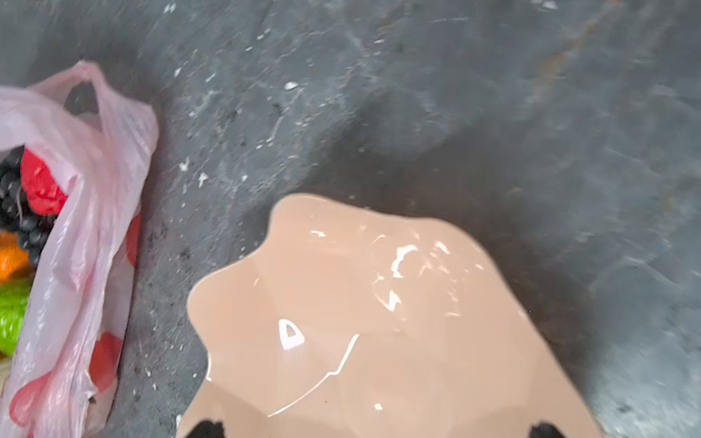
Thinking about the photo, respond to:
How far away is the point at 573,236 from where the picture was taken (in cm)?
23.8

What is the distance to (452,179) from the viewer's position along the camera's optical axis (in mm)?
270

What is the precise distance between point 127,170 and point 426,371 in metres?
0.265

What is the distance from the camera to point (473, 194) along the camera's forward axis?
26.4 centimetres

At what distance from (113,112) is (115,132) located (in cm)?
1.9

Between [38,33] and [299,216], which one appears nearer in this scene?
[299,216]

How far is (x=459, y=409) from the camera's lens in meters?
0.270

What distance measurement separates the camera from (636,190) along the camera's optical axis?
0.724ft

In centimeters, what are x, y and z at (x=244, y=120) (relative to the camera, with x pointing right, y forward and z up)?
(-8.1, 34.9, 7.2)

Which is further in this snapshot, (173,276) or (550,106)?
(173,276)

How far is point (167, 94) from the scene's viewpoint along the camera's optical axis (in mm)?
390

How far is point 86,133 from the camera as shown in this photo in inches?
13.76

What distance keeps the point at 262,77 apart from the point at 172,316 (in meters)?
0.209

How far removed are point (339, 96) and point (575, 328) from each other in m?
0.197

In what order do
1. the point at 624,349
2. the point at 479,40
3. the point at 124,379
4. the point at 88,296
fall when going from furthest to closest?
the point at 124,379 → the point at 88,296 → the point at 479,40 → the point at 624,349

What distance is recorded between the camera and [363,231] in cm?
24.9

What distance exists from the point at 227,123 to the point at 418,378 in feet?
0.746

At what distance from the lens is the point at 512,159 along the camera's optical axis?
25.0 centimetres

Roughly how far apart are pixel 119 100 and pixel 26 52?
0.682ft

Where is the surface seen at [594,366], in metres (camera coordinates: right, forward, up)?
(0.130, 0.238, -0.073)

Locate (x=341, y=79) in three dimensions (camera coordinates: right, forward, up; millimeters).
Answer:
(-6, 303, 90)

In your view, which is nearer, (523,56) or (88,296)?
(523,56)

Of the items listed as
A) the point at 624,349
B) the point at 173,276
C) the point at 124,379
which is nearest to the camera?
the point at 624,349
